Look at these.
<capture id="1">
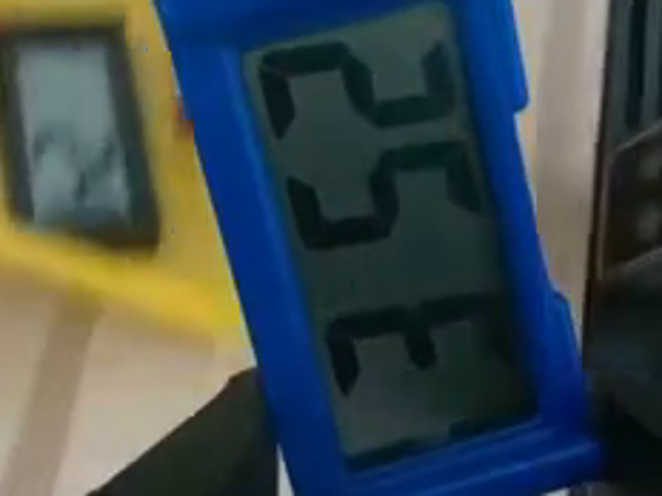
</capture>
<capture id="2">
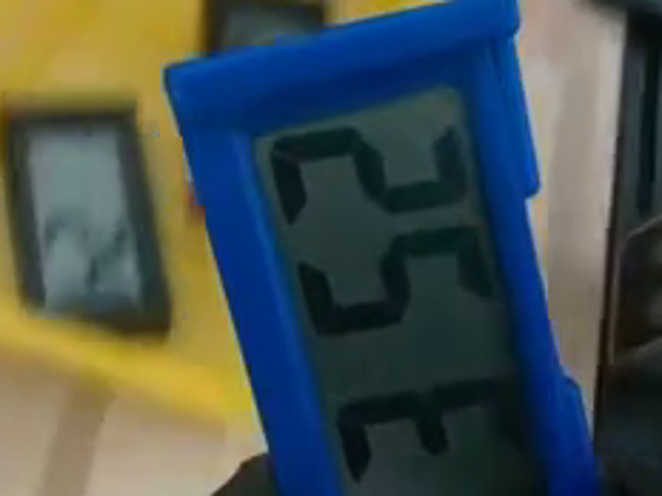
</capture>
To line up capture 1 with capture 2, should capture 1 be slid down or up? down
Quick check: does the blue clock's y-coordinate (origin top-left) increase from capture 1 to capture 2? yes
